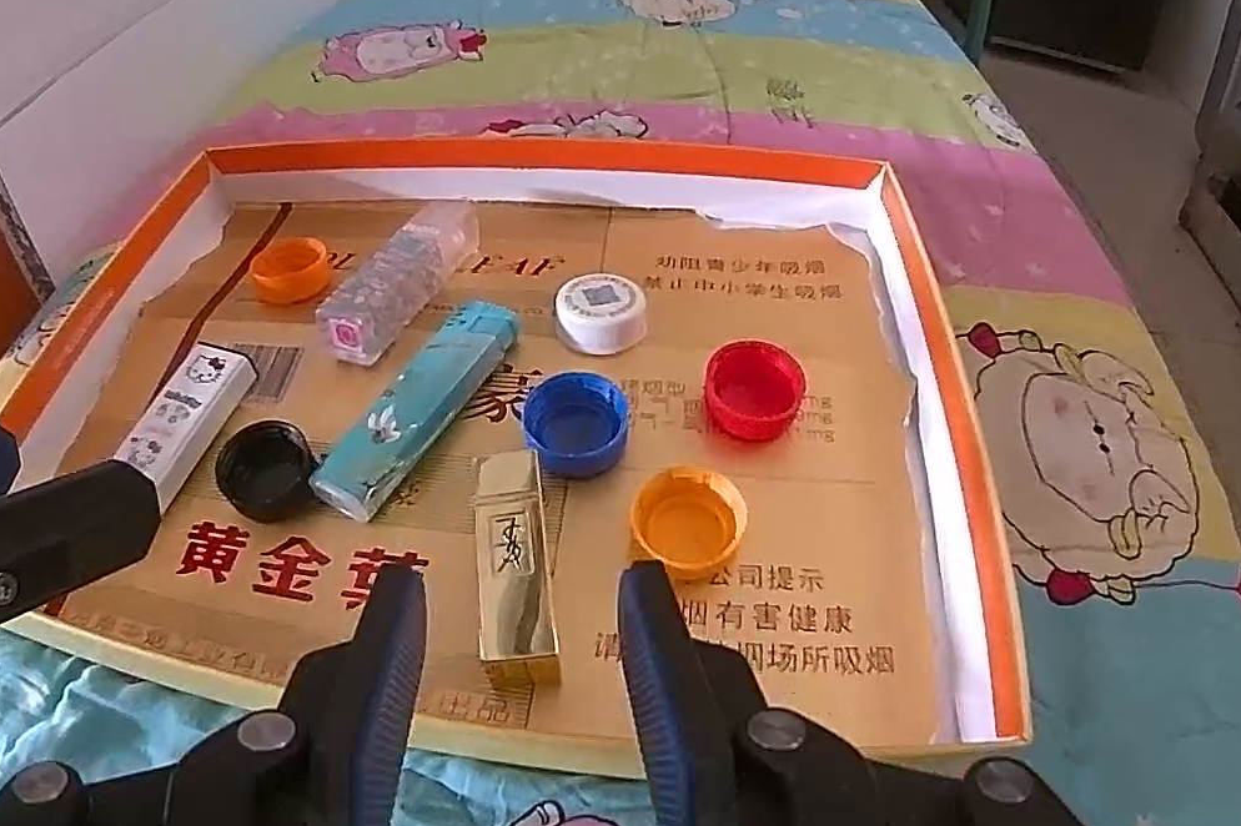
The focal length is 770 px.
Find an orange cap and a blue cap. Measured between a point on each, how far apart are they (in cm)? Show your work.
Orange cap: pixel (687, 519), depth ≈ 20.3 cm
Blue cap: pixel (576, 422), depth ≈ 22.5 cm
Offset across the image ≈ 3.9 cm
Depth offset = 22.5 − 20.3 = 2.2 cm
Distance = √(offset across the image² + depth offset²) = √(3.9² + 2.2²) = 4.5 cm
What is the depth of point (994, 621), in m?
0.15
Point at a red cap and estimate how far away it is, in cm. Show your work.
Location: (754, 391)
Edge pixels: (702, 389), (806, 395)
Span in the image = √((806 − 702)² + (395 − 389)²) = 104 px
Actual span ≈ 3.2 cm
Distance = focal length × actual span / span in the image = 770 × 3.2 / 104 = 23.7 cm
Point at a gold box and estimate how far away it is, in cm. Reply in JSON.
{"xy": [518, 577], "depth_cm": 18.1}
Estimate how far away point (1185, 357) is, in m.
0.92
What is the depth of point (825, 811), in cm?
6.4
